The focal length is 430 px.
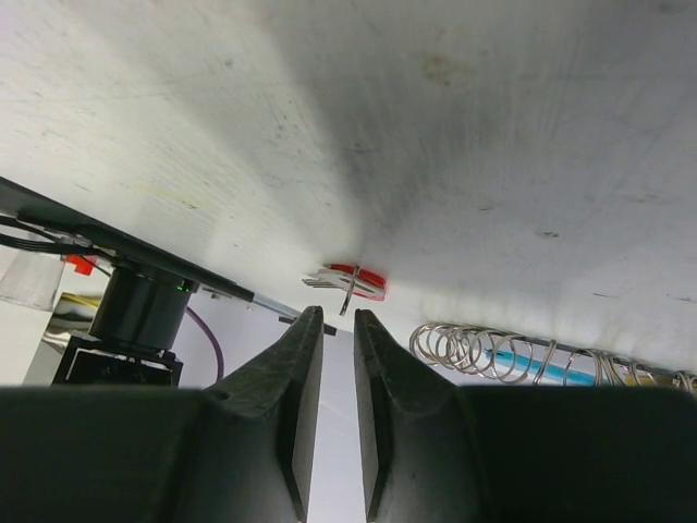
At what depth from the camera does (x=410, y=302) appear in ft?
0.64

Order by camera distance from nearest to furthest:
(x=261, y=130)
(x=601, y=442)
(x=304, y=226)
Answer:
(x=601, y=442) → (x=261, y=130) → (x=304, y=226)

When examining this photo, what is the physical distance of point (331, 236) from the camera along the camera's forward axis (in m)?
0.12

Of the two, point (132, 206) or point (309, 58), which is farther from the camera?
point (132, 206)

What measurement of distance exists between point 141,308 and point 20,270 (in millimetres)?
506

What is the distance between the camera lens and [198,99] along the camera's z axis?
6.3 centimetres

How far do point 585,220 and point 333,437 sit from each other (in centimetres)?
55.3

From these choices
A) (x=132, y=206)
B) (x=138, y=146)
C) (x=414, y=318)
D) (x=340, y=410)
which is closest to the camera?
(x=138, y=146)

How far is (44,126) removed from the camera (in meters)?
0.10

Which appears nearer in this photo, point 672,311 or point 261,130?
point 261,130

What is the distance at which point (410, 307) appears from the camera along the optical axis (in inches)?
8.28

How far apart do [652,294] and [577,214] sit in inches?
1.67

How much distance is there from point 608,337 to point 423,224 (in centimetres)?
9.9

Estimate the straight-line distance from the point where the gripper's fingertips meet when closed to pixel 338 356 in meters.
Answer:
0.46

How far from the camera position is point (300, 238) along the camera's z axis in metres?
0.13

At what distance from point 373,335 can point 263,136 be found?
0.06m

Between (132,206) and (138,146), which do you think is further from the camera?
(132,206)

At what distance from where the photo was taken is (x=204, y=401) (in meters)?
0.03

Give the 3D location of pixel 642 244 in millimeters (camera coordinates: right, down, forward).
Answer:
(47, -2, 68)

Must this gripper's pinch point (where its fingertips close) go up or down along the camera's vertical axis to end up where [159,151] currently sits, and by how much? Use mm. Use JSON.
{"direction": "up", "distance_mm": 42}

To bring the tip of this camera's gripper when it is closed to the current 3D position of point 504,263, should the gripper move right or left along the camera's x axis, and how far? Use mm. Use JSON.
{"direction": "right", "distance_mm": 39}

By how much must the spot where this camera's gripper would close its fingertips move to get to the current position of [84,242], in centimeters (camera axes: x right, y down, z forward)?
(-16.8, -3.0, 12.8)

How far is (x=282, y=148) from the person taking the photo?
7.2cm

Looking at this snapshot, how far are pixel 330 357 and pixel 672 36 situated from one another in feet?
1.92

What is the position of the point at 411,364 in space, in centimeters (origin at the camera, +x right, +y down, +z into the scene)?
(1.4, 2.2, 9.0)

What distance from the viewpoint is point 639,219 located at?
6.0 centimetres

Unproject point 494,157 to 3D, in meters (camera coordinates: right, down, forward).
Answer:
(0.019, -0.013, 0.055)
